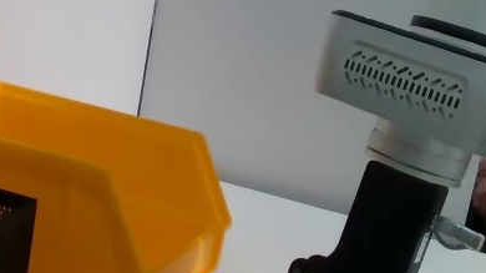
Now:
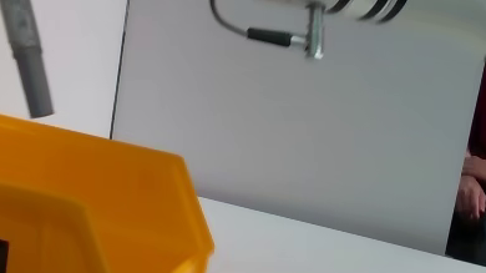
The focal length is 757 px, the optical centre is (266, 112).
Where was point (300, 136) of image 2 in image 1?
[321, 124]
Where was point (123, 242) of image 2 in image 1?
[145, 214]
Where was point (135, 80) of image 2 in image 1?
[162, 65]
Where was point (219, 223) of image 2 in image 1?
[239, 206]
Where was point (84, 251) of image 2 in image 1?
[107, 214]
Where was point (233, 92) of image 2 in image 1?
[257, 80]
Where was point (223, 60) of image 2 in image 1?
[248, 48]
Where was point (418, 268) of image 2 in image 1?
[432, 256]
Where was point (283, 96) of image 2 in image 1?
[305, 85]
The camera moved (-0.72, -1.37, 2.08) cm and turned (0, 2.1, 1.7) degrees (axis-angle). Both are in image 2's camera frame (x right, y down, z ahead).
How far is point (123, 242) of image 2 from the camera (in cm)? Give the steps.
Same point in image 1: (145, 214)
Lens distortion: small
With the camera's turn undone = (145, 214) rotated by (0, -2.1, -1.7) degrees = (119, 219)
Disparity in y = 219 - 242 = -23 px
Pixels from centre = 219 - 112 = 107 px
Depth = (focal length * move down - pixels from centre * move ahead) / disparity = (757 * (-1.37) - 107 * 2.08) / (-23) = (-1037.09 - 222.56) / (-23) = -1259.65 / (-23) = 54.8 cm
